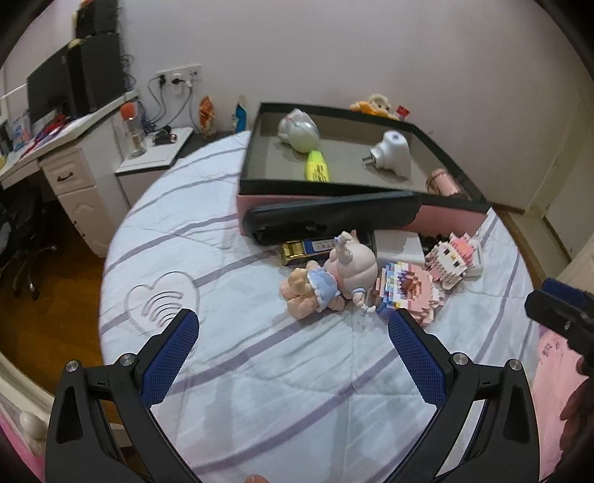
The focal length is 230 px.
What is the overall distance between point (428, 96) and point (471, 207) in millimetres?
1255

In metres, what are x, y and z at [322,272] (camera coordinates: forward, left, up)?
(0.162, -0.022, -0.020)

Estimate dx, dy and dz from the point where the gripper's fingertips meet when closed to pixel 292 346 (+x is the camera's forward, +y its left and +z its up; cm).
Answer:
(1.2, -0.1, -3.3)

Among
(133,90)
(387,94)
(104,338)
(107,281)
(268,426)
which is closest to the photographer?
(268,426)

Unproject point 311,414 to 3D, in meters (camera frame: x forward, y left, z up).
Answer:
(0.113, -0.013, -0.105)

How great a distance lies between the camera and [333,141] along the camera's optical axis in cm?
34.7

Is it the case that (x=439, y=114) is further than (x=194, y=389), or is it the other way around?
(x=439, y=114)

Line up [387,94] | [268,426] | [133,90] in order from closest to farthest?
[268,426] → [133,90] → [387,94]

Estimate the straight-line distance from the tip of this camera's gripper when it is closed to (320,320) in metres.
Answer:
0.04

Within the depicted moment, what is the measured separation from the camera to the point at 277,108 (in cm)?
31.8

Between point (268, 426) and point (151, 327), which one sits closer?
point (268, 426)

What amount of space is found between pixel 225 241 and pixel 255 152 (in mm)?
133

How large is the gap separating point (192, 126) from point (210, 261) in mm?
1148

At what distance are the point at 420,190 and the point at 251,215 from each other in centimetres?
24.7

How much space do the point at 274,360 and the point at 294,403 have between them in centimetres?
3.2

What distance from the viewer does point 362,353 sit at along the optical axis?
14.2cm

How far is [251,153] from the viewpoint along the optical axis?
234mm

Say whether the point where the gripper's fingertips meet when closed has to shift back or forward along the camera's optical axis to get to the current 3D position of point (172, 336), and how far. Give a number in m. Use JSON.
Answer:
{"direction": "back", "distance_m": 0.051}

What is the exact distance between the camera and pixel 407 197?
0.533ft

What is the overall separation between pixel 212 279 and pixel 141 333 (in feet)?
0.24

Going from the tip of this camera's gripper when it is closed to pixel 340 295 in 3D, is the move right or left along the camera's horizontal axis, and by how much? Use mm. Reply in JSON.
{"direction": "right", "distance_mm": 37}

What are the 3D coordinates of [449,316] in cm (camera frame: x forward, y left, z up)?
(16.1, -14.1, -6.4)

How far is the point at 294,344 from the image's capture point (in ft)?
0.47

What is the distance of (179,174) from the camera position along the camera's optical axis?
0.855ft

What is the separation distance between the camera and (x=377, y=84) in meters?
0.91

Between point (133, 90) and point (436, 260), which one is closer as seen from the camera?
point (436, 260)

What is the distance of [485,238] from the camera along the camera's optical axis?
23.3cm
